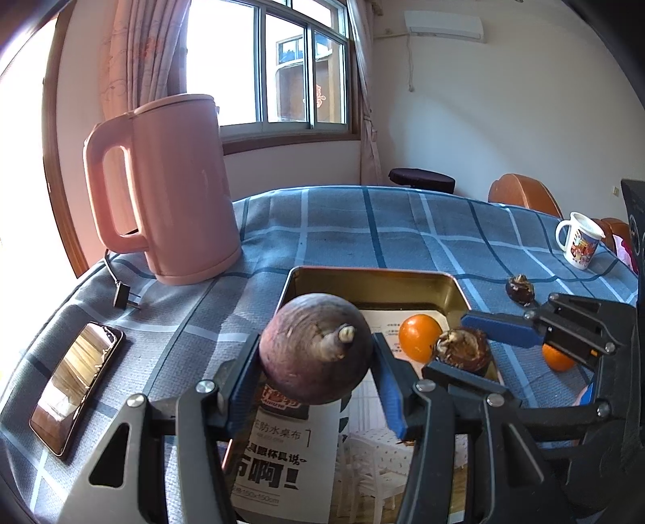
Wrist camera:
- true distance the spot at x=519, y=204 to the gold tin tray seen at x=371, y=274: 144.0 cm
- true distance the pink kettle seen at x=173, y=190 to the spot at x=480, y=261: 41.5 cm
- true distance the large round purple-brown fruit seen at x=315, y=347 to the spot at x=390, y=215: 33.2 cm
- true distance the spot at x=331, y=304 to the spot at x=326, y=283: 12.5 cm
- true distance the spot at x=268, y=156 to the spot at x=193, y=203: 118.7 cm
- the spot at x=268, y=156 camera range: 127.2 cm
